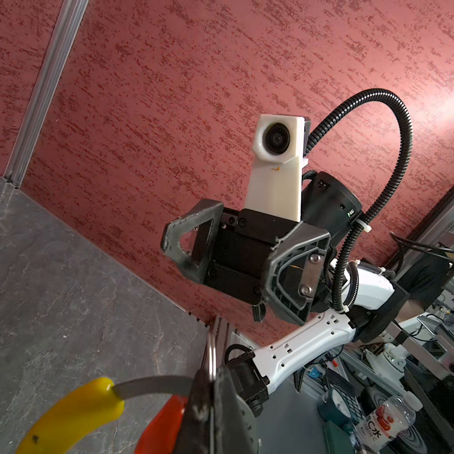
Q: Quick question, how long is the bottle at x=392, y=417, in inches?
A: I make the bottle at x=392, y=417 about 7.1in.
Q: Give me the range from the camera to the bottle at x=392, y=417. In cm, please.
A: 67.6cm, roughly.
